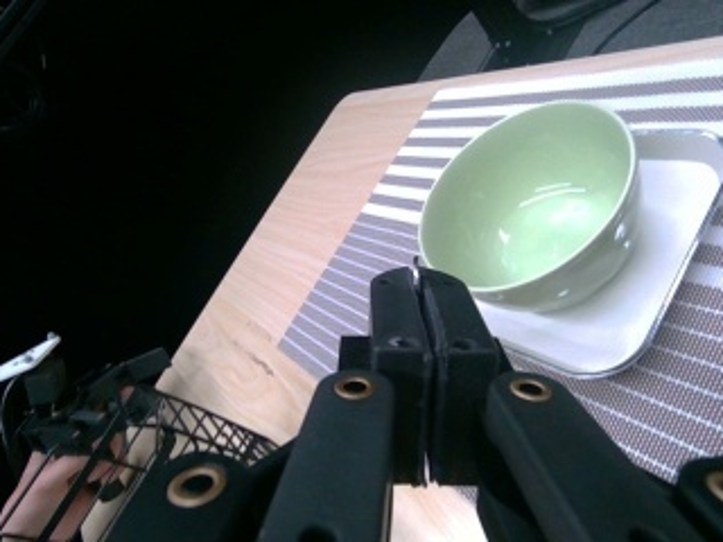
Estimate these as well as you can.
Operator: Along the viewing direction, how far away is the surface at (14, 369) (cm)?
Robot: 42.6 cm.
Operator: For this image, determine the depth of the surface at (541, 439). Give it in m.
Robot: 0.061 m.
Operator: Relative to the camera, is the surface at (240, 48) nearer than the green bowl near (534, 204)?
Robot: No.
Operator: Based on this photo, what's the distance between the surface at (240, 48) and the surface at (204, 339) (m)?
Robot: 0.880 m.
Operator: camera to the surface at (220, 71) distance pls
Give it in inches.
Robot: 45.8 in.
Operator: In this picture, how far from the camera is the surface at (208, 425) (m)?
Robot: 0.470 m.
